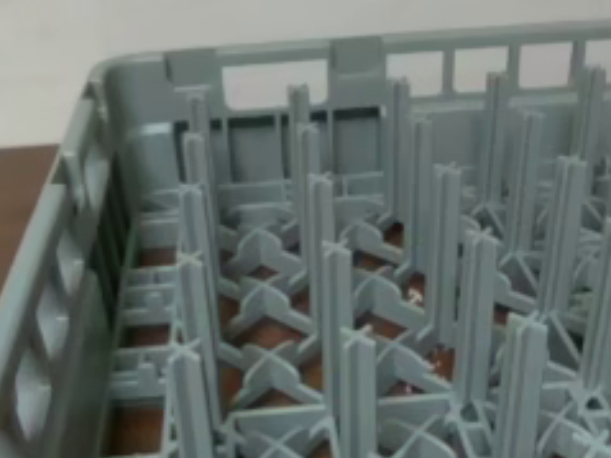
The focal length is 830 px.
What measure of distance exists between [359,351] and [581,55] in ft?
0.963

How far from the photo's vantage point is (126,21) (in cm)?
56.9

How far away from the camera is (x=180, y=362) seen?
0.251 metres

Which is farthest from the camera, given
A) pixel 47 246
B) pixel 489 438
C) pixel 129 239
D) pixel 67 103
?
pixel 67 103

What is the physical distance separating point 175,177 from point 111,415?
0.576 ft

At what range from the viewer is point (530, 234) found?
443mm

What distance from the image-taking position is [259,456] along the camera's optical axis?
311 millimetres

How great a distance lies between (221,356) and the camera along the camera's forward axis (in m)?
0.365

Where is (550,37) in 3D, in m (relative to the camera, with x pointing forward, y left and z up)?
(0.466, -0.137, 0.107)

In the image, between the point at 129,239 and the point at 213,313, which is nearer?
the point at 213,313

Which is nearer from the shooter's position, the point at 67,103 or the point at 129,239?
the point at 129,239

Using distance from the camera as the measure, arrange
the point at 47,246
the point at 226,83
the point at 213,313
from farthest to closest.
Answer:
the point at 226,83 → the point at 213,313 → the point at 47,246

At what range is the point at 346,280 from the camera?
31.1 centimetres

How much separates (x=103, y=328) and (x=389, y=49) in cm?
23.0

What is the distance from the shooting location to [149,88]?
46.8cm

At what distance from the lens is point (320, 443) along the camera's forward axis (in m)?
0.319

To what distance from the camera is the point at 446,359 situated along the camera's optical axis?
375 millimetres

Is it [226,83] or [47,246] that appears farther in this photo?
[226,83]

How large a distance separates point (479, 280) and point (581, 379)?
0.072 meters

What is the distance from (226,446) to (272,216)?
0.591 feet

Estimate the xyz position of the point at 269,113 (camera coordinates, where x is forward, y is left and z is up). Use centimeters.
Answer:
(47.5, 2.0, 6.6)

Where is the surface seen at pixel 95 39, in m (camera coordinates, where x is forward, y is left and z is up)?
(0.573, 0.145, 0.131)

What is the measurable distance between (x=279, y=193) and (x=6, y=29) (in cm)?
23.9
